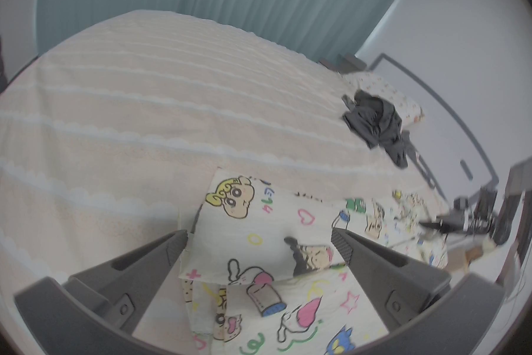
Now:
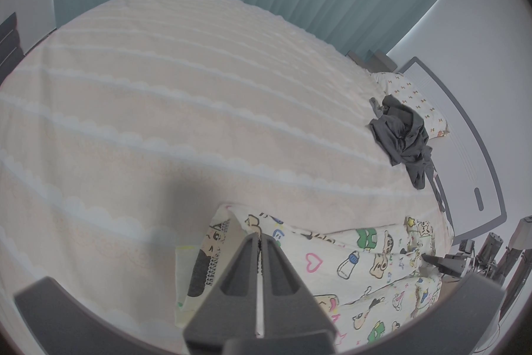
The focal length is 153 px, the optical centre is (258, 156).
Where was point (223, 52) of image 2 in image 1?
[203, 66]
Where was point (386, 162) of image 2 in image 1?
[364, 146]
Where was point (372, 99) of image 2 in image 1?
[344, 96]
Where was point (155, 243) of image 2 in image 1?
[157, 217]
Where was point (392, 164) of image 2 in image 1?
[370, 147]
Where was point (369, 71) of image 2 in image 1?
[340, 74]
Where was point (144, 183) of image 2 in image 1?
[145, 168]
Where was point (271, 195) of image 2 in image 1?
[258, 173]
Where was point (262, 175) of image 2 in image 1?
[248, 158]
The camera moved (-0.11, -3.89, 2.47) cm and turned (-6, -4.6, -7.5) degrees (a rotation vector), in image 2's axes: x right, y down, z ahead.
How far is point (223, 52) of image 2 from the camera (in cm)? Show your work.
Same point in image 1: (203, 66)
Lens distortion: too large to triangulate
Depth by eye: about 25.9 cm
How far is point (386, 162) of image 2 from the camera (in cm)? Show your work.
Same point in image 1: (364, 146)
Lens distortion: too large to triangulate
Depth by eye: about 32.2 cm
